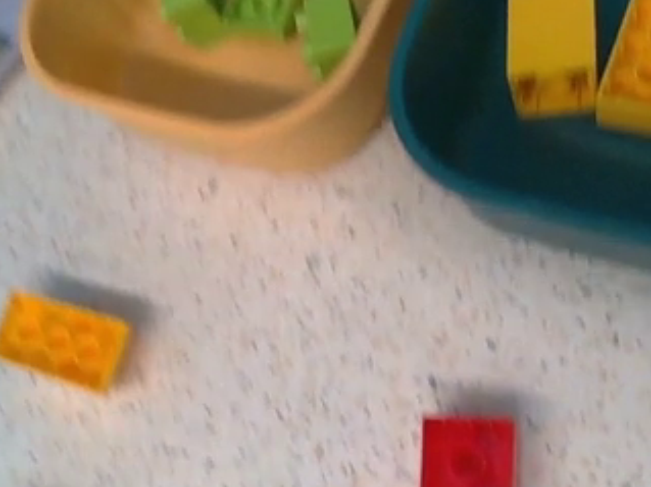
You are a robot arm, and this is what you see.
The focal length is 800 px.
### Could you estimate how far the loose orange brick at (64, 341) is from the camera, in millimeters? Format: JSON
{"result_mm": 337}

### what depth is the point at (429, 21) at
(in millimeters) Format: JSON
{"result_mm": 291}

### Camera-wise, the point at (421, 353) or the point at (1, 278), which is closer? Format: JSON
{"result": "point at (421, 353)"}

### Is the point at (586, 422) more in the foreground than the point at (611, 13)? Format: JSON
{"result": true}

### Camera distance of the point at (476, 457), in millimeters? Format: JSON
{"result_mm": 270}

### In this image, is the point at (523, 253) over 160 mm away from the camera? Format: JSON
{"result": true}

### Taking depth into account, what's the distance between the point at (421, 353) and the point at (429, 21), in millimeters? Format: JSON
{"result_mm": 124}

